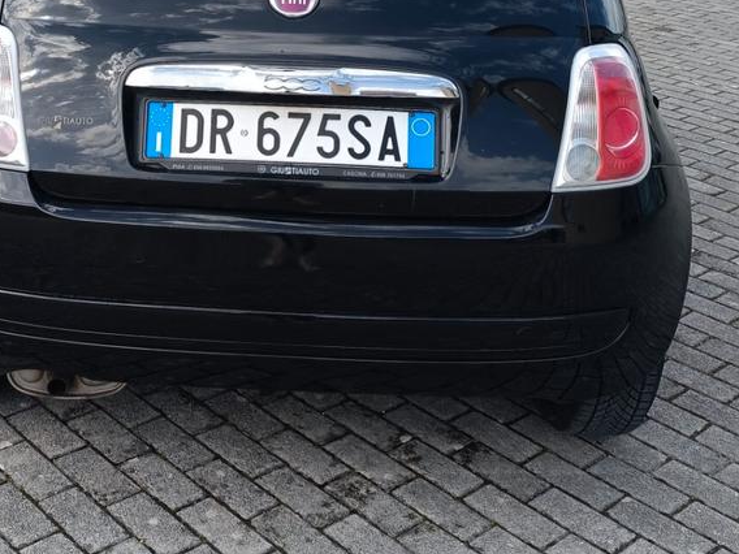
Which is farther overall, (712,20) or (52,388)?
(712,20)

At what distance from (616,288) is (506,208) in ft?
1.03

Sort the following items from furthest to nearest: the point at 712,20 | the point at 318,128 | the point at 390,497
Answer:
the point at 712,20 → the point at 390,497 → the point at 318,128

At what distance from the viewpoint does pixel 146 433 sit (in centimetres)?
310

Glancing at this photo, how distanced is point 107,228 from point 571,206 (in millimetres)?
977

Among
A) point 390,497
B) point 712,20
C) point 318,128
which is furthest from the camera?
point 712,20

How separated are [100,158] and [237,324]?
46cm

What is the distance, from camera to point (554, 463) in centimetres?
319

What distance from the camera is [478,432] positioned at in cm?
329

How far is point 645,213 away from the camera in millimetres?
2676

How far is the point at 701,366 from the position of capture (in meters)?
3.75

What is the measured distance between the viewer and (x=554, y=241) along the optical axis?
8.38 feet

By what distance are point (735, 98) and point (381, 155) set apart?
15.6 ft

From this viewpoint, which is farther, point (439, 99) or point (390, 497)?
point (390, 497)

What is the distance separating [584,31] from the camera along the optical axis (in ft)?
8.63

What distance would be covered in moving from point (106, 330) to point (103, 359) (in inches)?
4.1

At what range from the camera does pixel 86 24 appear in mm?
2452

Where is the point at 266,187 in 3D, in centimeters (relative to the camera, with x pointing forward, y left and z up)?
(245, 21, 18)

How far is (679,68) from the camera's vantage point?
24.0ft

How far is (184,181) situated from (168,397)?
1.00 meters

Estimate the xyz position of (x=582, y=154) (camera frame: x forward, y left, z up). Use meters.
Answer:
(2.58, -0.45, 0.27)

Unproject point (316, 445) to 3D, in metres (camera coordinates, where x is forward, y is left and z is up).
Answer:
(3.14, 0.14, -0.43)

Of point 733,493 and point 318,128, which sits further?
point 733,493
